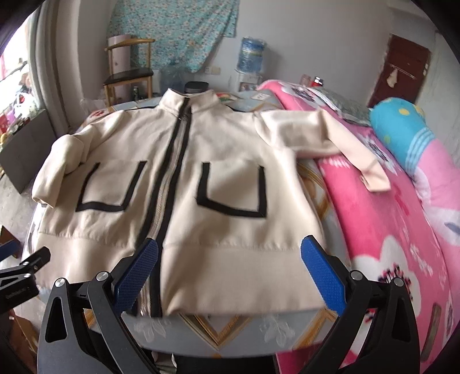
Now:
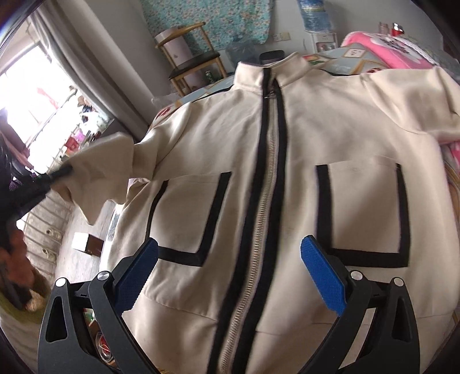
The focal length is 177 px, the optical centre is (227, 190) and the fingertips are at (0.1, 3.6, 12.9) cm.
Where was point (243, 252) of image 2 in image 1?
[151, 205]
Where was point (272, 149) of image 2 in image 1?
[176, 150]
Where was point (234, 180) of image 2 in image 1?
[148, 166]
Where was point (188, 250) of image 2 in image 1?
[114, 203]
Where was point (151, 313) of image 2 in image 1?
[85, 247]
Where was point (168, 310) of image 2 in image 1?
[98, 244]
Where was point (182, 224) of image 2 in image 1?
[110, 188]
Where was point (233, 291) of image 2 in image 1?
[145, 229]
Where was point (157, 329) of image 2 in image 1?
[89, 260]
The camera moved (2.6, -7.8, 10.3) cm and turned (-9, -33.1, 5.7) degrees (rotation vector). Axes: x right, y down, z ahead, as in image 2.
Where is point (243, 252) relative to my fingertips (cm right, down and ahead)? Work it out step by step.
In image 1: (151, 205)
Lens distortion: small
Without the rotation = (151, 205) rotated by (9, 33.1, -5.7) degrees = (258, 178)
Shift in y = 178 − 252 = -74 px
Pixels from centre = 178 − 190 = -12 px
Depth = (focal length × move down − pixels from centre × move ahead) ÷ shift = (177 × (-7.8) − (-12) × 10.3) ÷ (-74) = (-1380.6 − (-123.6)) ÷ (-74) = -1257 ÷ (-74) = 17.0 cm
Right of the camera ≈ 1.6 cm
Down from the camera ≈ 6.2 cm
Offset = (right, down, depth) − fingertips = (1.6, 6.2, 17.0) − (0.1, 3.6, 12.9) = (1.5, 2.6, 4.1) cm
Between the fingers? no
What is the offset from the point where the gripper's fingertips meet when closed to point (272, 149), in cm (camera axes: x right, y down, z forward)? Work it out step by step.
In image 1: (176, 150)
Lens distortion: small
Without the rotation = (176, 150) rotated by (9, 33.1, -5.7) degrees = (276, 119)
Shift in y = 119 − 149 = -30 px
Pixels from centre = 119 − 190 = -71 px
Depth = (focal length × move down − pixels from centre × move ahead) ÷ shift = (177 × (-7.8) − (-71) × 10.3) ÷ (-30) = (-1380.6 − (-731.3)) ÷ (-30) = -649.3 ÷ (-30) = 21.6 cm
Right of the camera ≈ 5.7 cm
Down from the camera ≈ -5.3 cm
Offset = (right, down, depth) − fingertips = (5.7, -5.3, 21.6) − (0.1, 3.6, 12.9) = (5.6, -8.9, 8.7) cm
Between the fingers? no
